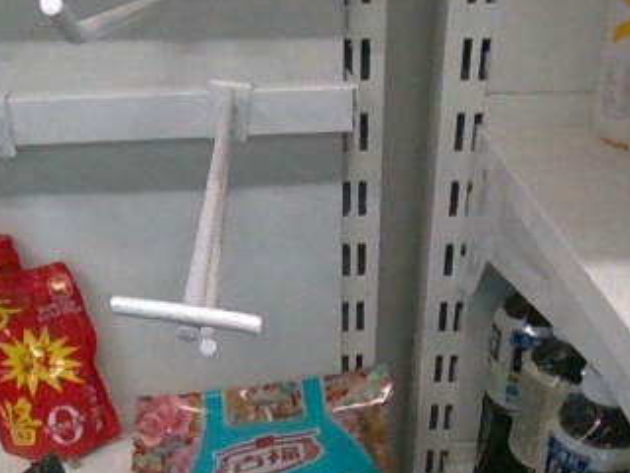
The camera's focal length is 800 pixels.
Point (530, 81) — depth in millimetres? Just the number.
543
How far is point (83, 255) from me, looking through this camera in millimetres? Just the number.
567
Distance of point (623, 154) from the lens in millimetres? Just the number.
492
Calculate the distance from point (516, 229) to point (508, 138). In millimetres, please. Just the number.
92
